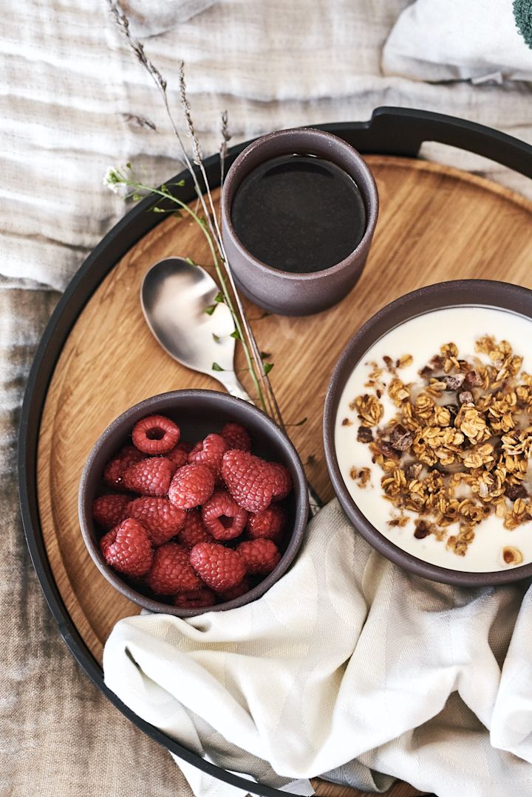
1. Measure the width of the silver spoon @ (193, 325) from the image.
Around 1.3 inches, I'd say.
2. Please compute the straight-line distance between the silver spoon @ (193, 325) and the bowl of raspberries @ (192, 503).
roughly 4.0 inches
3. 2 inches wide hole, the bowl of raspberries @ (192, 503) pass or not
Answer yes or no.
No.
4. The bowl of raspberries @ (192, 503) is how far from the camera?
Depth: 20.2 inches.
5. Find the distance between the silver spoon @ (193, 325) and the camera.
Its depth is about 22.8 inches.
